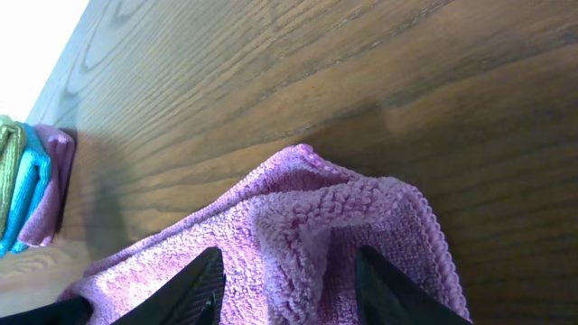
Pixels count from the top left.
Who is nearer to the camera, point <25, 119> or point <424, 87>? Looking at point <25, 119> and point <424, 87>, what sits nearer the lens is point <424, 87>.
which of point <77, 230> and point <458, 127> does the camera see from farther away Of point <77, 230> and point <458, 127>, the one with the larger depth is point <77, 230>.
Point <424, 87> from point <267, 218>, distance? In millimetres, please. Measured in 3D, the distance from point <424, 87> to point <267, 218> is 71 millimeters.
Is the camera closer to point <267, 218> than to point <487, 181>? No
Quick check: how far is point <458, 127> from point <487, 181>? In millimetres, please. The straight-line distance between point <458, 127> and point <487, 181> is 18 millimeters.
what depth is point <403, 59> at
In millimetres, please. The z-distance from the camera to point <403, 59> is 104 millimeters.
